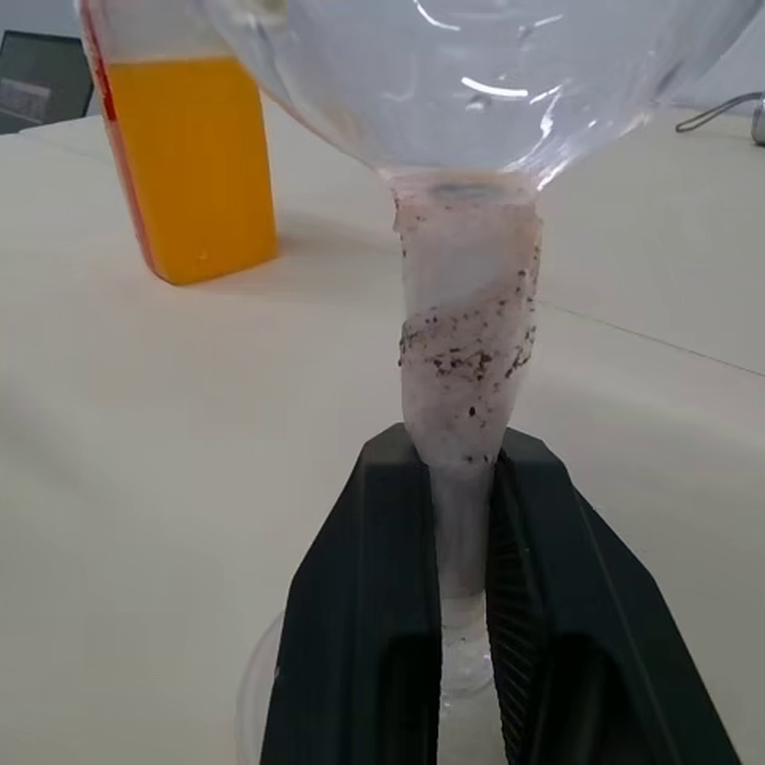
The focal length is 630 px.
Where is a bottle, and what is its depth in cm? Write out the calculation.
Location: (182, 104)
Endpoints: (111, 148), (260, 111)
Size in the image = sqrt((260 - 111)**2 + (148 - 111)**2) = 154 px
Actual size ~ 6.2 cm
Distance from the camera = focal length * actual size / size in the image = 630 * 6.2 / 154 = 25.4 cm
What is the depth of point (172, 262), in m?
0.268
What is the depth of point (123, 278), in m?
0.284
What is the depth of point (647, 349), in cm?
21.1
